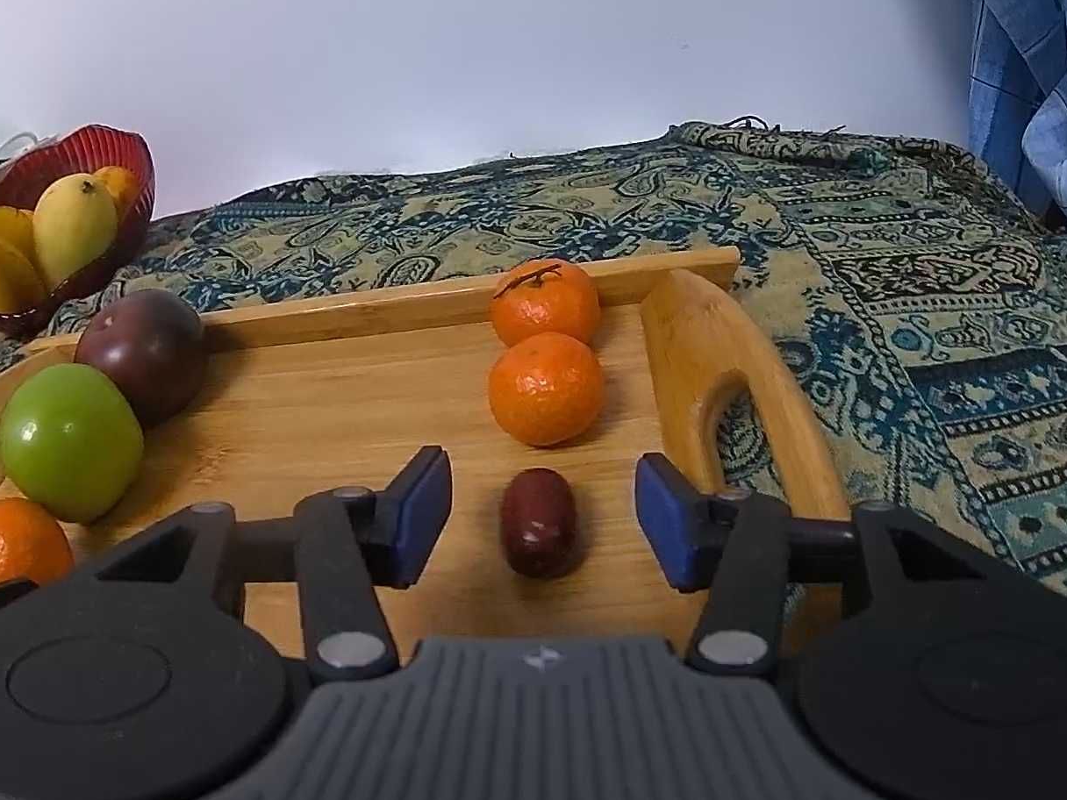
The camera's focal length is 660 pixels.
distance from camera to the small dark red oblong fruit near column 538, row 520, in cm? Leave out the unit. 16.0
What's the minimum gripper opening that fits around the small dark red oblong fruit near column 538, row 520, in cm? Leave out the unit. 2.1
